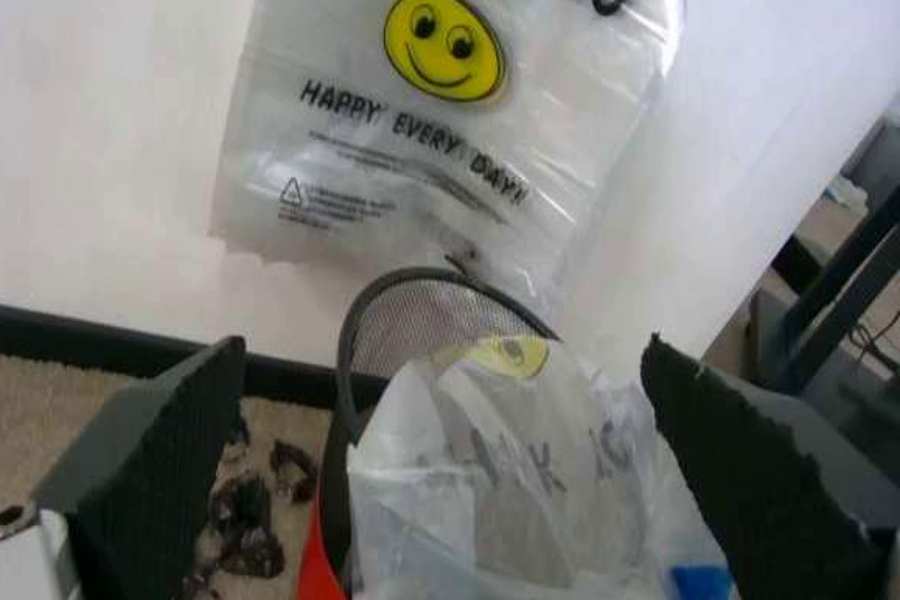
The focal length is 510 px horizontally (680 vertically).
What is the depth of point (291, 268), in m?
0.549
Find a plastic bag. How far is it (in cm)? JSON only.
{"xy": [373, 165], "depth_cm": 43.8}
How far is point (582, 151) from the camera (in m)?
0.420
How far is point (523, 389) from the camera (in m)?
0.361
